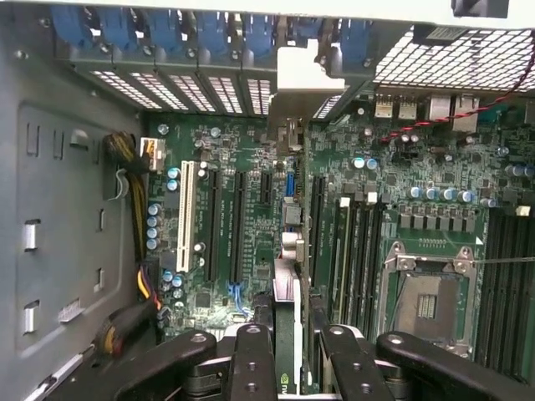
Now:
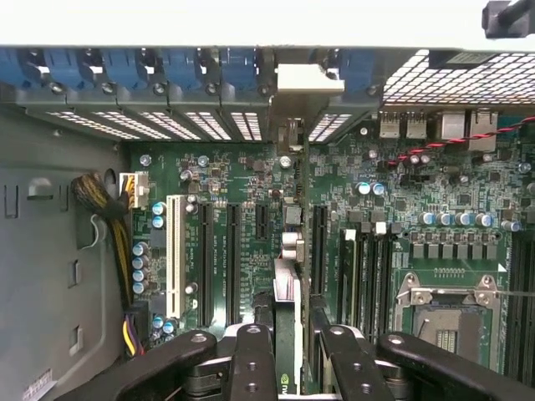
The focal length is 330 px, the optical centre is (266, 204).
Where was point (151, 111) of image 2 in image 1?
[181, 74]
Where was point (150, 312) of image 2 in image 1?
[160, 267]
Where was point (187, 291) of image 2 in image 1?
[196, 248]
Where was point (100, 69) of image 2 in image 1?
[142, 35]
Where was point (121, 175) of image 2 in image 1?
[142, 139]
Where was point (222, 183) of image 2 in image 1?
[232, 153]
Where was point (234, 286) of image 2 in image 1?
[238, 247]
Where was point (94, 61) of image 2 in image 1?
[138, 27]
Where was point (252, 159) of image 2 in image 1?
[259, 133]
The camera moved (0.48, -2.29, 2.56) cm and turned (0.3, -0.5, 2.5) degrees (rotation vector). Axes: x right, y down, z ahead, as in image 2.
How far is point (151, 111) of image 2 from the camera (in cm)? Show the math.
In image 1: (181, 74)
Lens distortion: small
Without the rotation = (181, 74) rotated by (-0.3, 0.5, -2.5) degrees = (179, 80)
Parallax in y = 80 - 111 = -31 px
Pixels from centre = 80 - 204 = -124 px
Depth = (focal length · move down - pixels from centre · move ahead) / parallax = (330 · (-2.29) - (-124) · 2.56) / (-31) = (-755.7 - (-317.44)) / (-31) = -438.26 / (-31) = 14.1 cm
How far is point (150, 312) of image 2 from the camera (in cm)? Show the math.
In image 1: (160, 267)
Lens distortion: small
Without the rotation = (160, 267) rotated by (-0.3, 0.5, -2.5) degrees = (166, 273)
Parallax in y = 273 - 312 = -39 px
Pixels from centre = 273 - 204 = 69 px
Depth = (focal length · move down - pixels from centre · move ahead) / parallax = (330 · (-2.29) - 69 · 2.56) / (-39) = (-755.7 - 176.64) / (-39) = -932.34 / (-39) = 23.9 cm
